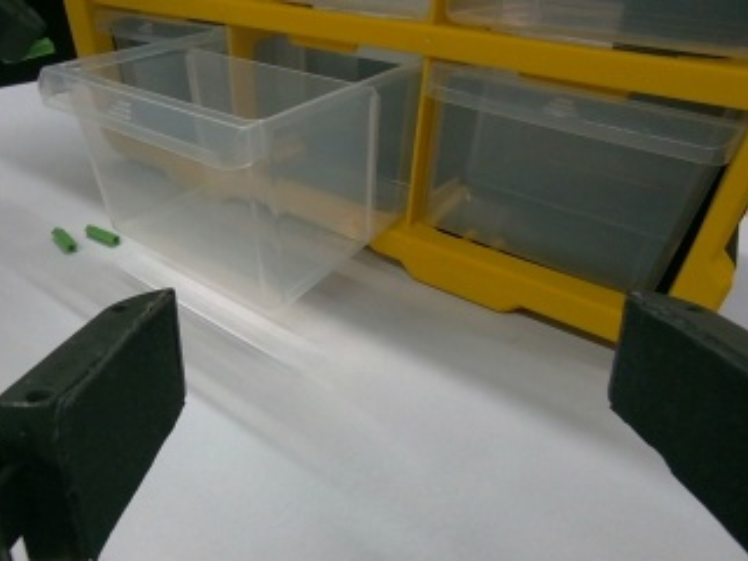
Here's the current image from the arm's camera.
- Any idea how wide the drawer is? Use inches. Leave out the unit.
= 5.7
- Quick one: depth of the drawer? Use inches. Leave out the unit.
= 6.1
